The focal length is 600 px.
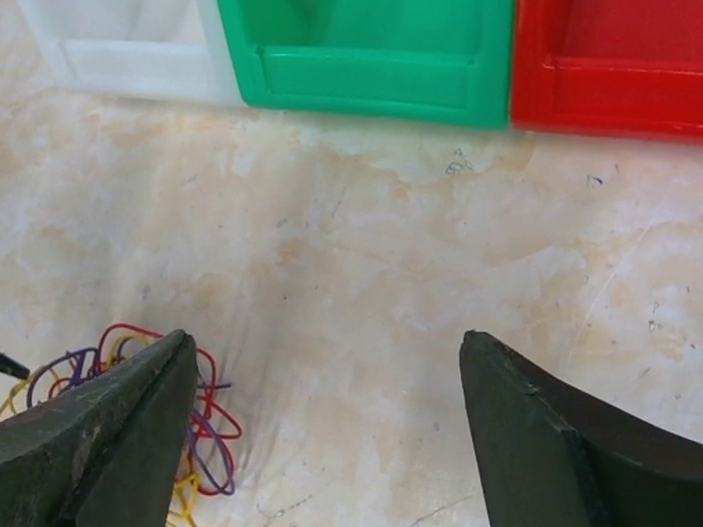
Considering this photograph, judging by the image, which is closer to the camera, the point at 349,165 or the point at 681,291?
the point at 681,291

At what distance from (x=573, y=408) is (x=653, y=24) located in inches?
8.36

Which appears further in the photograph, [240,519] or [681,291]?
[240,519]

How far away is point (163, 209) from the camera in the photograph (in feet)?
1.04

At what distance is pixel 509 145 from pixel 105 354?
229 millimetres

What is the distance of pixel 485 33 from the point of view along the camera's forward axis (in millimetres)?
210

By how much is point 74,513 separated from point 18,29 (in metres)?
0.41

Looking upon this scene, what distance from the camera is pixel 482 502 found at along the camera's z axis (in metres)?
0.24

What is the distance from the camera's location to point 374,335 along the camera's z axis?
0.26 meters

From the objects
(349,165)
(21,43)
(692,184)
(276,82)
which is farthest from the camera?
(21,43)

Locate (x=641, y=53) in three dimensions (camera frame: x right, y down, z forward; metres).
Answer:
(0.118, -0.086, 0.243)

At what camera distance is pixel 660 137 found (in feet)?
0.69

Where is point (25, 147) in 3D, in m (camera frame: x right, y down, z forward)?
(-0.202, -0.072, 0.365)

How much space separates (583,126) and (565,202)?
1.44 inches

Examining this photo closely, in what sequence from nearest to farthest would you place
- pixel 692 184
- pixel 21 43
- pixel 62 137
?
pixel 692 184 < pixel 62 137 < pixel 21 43

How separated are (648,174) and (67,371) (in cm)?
30.0

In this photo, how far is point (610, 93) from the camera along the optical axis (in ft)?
0.68

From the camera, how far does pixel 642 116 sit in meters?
0.21

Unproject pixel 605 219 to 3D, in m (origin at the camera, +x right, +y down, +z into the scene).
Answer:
(0.101, -0.018, 0.239)

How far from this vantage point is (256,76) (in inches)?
10.28

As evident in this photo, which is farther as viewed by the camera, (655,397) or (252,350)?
(252,350)

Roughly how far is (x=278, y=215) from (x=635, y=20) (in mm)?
178

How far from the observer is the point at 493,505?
0.12 metres
